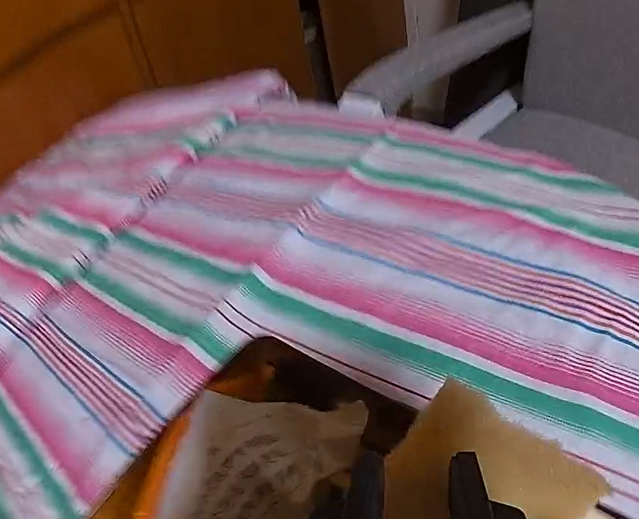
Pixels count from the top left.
How far back from the lens is the spot at pixel column 610, row 37? In meters, please.
Answer: 0.614
Which has more distance from the camera: the spot at pixel column 61, row 431 or the spot at pixel column 185, row 269?
Answer: spot at pixel column 185, row 269
Quick check: how far is the spot at pixel column 185, row 269 from the spot at pixel column 610, row 37? In meters, please.
Answer: 0.732
So is the spot at pixel column 590, row 418 further from the camera than 0.08 m, would you say?
Answer: Yes.
If I'm looking through this camera, how far away is the spot at pixel column 497, row 199? In meters, please.
Answer: 0.297
